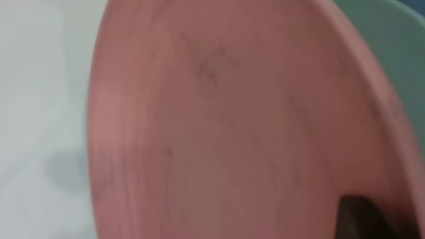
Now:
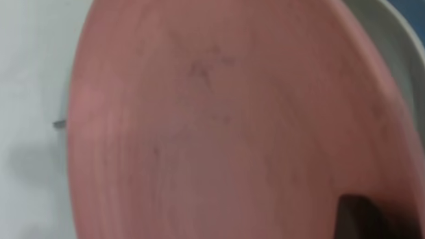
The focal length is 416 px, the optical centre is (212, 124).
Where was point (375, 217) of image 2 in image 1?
on the gripper
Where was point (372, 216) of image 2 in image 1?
on the gripper
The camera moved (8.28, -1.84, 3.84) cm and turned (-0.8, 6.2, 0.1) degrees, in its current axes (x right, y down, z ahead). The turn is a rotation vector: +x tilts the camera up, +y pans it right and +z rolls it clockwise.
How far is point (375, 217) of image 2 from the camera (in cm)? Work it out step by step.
In image 1: it moves with the camera, so can't triangulate
Depth by eye ≈ 11.1 cm
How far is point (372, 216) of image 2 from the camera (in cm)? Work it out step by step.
In image 1: it moves with the camera, so can't triangulate
Depth by eye ≈ 11.1 cm
